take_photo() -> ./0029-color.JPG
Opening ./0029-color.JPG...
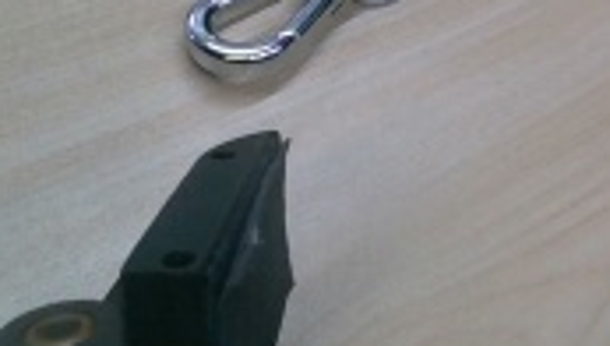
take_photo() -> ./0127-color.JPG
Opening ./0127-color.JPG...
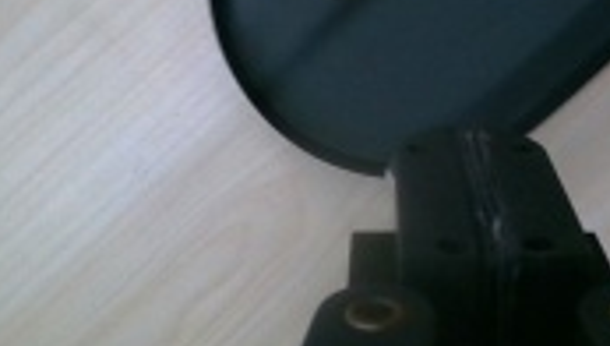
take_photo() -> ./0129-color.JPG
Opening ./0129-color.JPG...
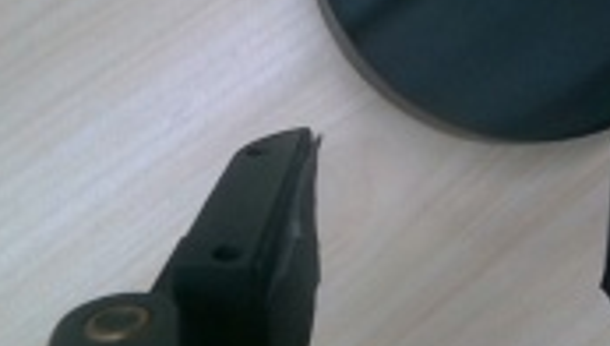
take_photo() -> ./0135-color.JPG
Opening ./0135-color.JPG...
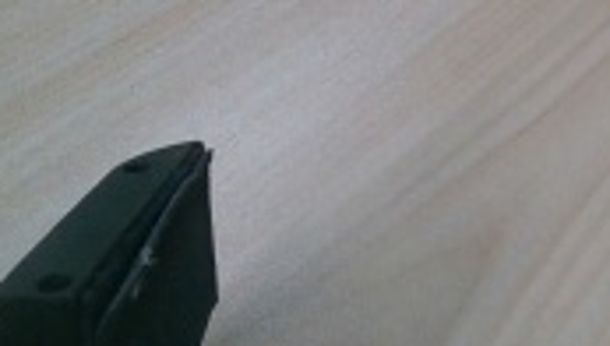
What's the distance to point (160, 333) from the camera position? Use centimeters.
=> 8.4 cm
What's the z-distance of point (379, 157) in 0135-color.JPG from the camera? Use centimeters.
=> 14.7 cm
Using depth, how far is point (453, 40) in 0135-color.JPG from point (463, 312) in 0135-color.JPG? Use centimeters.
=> 5.9 cm
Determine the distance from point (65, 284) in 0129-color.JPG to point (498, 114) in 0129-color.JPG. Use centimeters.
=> 16.3 cm
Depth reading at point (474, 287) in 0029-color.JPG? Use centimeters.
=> 15.2 cm
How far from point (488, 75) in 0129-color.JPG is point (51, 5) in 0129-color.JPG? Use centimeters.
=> 15.7 cm
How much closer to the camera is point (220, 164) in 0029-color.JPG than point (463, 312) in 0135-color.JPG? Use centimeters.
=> 4.2 cm
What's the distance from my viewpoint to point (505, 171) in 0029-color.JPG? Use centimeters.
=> 16.7 cm
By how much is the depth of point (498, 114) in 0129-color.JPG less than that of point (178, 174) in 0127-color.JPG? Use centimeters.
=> 5.8 cm
